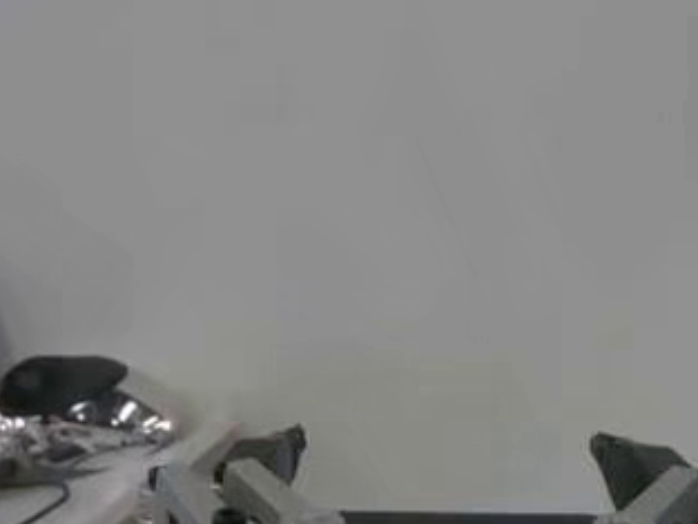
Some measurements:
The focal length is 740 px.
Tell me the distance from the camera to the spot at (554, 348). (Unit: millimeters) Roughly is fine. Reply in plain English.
About 634mm.
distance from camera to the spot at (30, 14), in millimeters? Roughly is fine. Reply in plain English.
The depth is 711mm.
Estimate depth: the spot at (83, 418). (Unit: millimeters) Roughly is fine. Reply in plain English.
About 668mm from the camera.
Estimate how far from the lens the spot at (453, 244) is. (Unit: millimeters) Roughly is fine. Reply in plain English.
Depth: 643mm.
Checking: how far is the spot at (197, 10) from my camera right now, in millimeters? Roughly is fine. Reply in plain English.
Roughly 673mm.
